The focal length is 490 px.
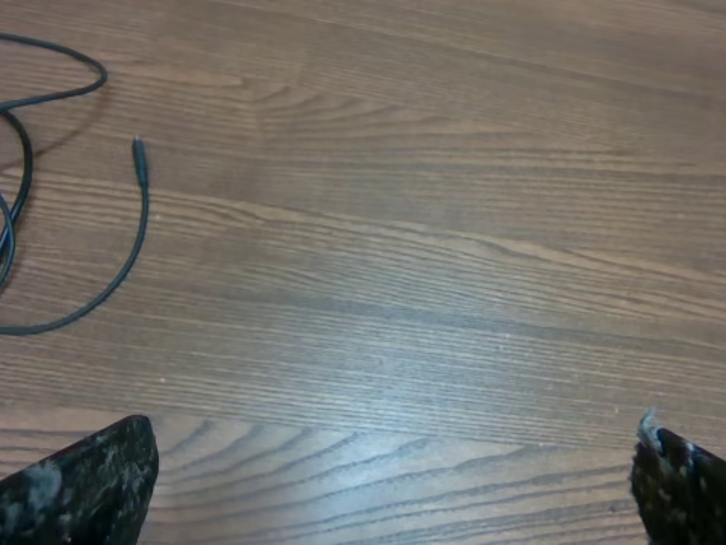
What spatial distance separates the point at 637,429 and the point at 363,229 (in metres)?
0.255

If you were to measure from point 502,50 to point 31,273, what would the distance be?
45.4 cm

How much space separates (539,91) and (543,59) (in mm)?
48

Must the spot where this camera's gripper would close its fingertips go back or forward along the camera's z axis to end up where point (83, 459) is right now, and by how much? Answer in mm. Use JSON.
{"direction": "back", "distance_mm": 17}

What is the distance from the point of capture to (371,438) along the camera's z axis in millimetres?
324

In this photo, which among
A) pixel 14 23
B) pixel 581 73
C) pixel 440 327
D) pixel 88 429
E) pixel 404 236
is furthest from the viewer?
pixel 581 73

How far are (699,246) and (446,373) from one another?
277mm

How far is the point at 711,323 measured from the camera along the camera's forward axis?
39.3 cm

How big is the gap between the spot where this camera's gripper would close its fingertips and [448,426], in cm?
25.4

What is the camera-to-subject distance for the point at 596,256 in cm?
40.5

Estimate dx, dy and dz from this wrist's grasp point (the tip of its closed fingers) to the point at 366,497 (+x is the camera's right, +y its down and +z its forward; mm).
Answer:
(-4, 108, 215)

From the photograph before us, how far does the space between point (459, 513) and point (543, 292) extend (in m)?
0.178

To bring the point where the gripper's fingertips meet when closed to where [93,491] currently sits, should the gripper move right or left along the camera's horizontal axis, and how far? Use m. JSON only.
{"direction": "left", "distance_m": 0.049}

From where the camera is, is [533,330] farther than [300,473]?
Yes

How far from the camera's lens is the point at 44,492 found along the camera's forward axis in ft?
0.229

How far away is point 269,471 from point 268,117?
0.277 meters

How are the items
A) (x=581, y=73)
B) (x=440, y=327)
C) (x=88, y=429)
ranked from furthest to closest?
1. (x=581, y=73)
2. (x=440, y=327)
3. (x=88, y=429)

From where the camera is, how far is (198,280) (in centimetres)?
35.3

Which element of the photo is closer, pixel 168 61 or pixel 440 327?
pixel 440 327

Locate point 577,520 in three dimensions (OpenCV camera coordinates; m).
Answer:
(0.144, 0.167, 0.318)

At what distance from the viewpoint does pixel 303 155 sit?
0.408m

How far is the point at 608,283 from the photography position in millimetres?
396

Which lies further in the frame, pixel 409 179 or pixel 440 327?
pixel 409 179

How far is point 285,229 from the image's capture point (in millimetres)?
378

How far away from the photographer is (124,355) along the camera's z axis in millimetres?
327

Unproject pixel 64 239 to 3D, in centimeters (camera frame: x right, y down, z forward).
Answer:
(-20.4, -2.2, 35.3)

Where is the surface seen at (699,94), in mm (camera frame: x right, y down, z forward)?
(371, -196, 510)
